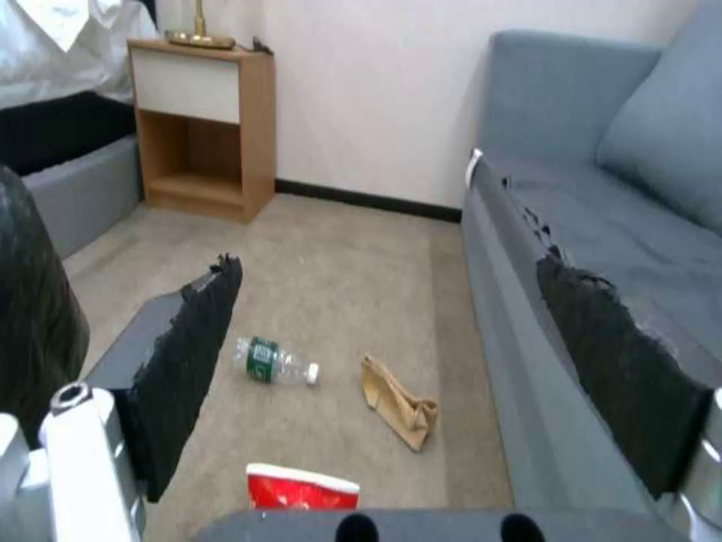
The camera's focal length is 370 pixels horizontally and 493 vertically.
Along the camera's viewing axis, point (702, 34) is 0.965 meters out.
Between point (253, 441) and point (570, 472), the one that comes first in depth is point (570, 472).
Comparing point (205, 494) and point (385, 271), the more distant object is point (385, 271).
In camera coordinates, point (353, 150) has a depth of 1.547 meters.
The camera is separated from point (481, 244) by 0.977 meters.
